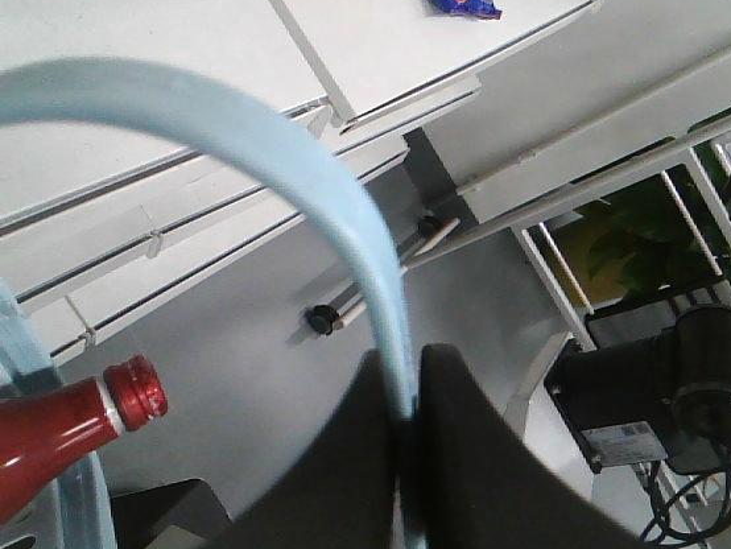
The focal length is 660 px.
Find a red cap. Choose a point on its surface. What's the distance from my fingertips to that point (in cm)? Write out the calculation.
Where the fingertips would meet: pixel (407, 388), depth ≈ 12.0 cm
Red cap: pixel (133, 382), depth ≈ 27.6 cm
Forward = object depth − fingertip depth = 27.6 − 12.0 = 15.6 cm
Right of the fingertips ≈ -11.4 cm
Down from the fingertips ≈ 3.6 cm
Distance = √(forward² + right² + down²) = √(15.6² + (-11.4)² + 3.6²) = 19.7 cm
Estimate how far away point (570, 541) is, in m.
0.065
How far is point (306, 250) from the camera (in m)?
1.415
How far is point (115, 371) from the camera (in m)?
0.279
